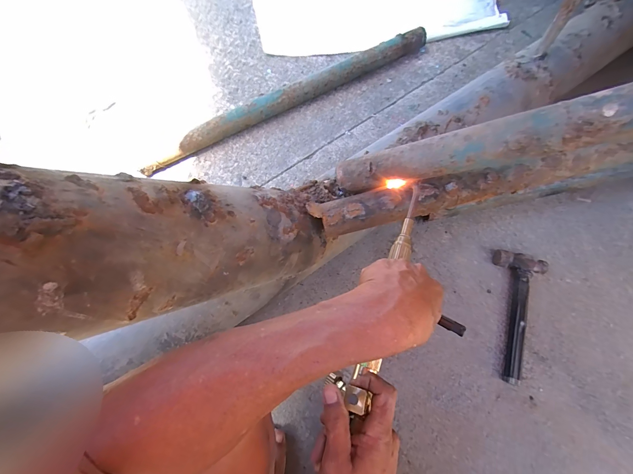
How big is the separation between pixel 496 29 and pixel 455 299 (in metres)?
0.95

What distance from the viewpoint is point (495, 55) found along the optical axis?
2.875ft

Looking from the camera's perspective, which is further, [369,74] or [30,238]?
[369,74]

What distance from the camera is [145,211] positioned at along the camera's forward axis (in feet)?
0.84

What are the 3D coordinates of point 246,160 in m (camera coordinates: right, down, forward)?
(-0.197, -0.216, 0.769)

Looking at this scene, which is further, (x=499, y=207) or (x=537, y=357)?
(x=499, y=207)

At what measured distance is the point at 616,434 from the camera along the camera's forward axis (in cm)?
50.5

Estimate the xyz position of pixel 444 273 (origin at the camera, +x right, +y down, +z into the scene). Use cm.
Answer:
(29.5, 8.3, 63.0)

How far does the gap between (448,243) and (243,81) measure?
0.79 meters

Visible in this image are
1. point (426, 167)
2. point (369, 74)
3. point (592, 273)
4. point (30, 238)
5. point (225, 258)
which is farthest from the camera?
point (369, 74)

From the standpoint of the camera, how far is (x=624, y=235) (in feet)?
2.13

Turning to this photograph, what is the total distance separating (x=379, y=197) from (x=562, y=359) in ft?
1.69

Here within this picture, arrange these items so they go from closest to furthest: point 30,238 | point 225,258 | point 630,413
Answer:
1. point 30,238
2. point 225,258
3. point 630,413

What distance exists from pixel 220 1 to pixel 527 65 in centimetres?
106.3

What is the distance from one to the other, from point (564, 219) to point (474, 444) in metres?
0.55

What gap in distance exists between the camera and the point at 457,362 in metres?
0.56

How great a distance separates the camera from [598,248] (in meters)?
0.64

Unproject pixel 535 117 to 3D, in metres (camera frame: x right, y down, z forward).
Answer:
(0.265, -0.145, 0.333)

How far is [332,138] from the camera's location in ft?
2.58

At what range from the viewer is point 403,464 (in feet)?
1.66

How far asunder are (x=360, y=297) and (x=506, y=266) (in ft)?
1.77

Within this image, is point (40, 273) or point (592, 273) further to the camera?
point (592, 273)

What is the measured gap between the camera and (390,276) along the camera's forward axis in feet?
0.82
